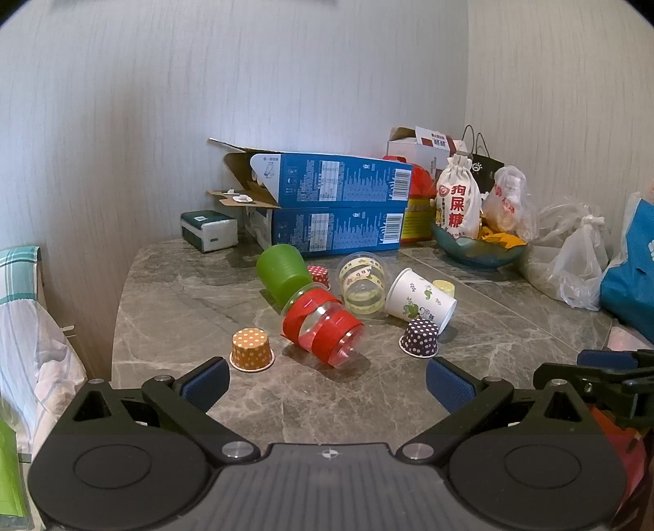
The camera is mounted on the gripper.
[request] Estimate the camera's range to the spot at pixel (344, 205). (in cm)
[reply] The range from the camera to the spot at pixel (344, 205) is 58.4 centimeters.
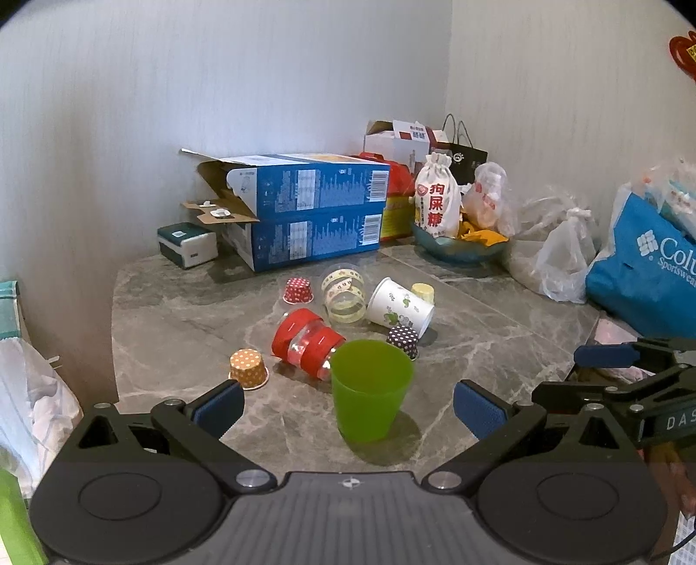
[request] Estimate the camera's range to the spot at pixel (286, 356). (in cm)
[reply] The range from the camera to the spot at pixel (286, 356) is 36.0 centimeters.
